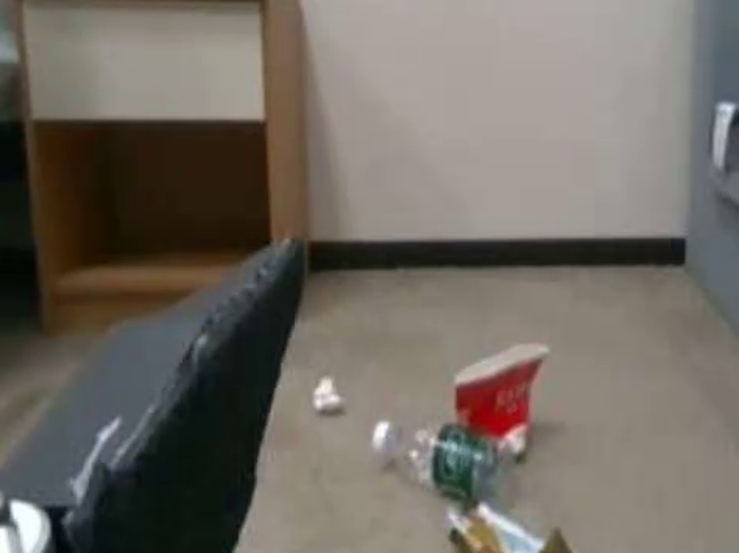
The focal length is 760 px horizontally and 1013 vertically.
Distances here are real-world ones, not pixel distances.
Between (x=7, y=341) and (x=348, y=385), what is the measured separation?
0.565m

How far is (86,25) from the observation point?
1253 millimetres

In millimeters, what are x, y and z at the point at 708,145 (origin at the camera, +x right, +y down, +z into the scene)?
(657, -191, 1398)

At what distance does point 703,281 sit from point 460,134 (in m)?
0.536

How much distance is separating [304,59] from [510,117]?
1.370 ft

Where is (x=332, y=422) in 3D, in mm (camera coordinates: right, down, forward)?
(-42, 143, 1027)

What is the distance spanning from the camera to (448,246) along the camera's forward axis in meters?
1.613

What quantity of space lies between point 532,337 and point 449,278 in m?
0.323

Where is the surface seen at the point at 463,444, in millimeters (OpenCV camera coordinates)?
(105, 138, 838)

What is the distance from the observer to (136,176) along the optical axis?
5.113 feet

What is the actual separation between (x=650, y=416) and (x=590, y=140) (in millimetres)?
665

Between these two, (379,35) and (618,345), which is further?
(379,35)

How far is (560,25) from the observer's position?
1500mm

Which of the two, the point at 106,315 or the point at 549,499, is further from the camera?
the point at 106,315

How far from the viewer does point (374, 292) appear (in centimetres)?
150.7

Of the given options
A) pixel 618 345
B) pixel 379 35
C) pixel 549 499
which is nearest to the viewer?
pixel 549 499

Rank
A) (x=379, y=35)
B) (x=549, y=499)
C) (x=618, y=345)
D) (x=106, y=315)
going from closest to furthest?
(x=549, y=499), (x=618, y=345), (x=106, y=315), (x=379, y=35)

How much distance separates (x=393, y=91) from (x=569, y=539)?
93.2cm

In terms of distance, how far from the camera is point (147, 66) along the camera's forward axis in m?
1.260

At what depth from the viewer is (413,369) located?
3.814ft

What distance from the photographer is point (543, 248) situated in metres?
1.605

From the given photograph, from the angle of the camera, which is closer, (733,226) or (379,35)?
(733,226)

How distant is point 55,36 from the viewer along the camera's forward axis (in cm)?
126.1
